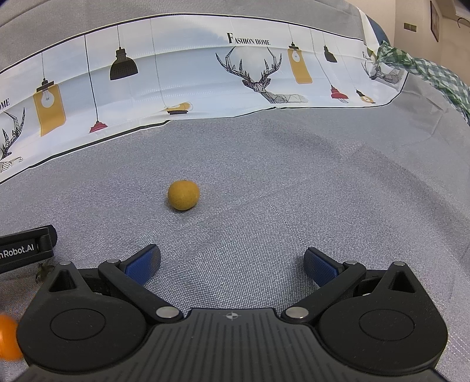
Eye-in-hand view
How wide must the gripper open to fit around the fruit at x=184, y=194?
1.1 inches
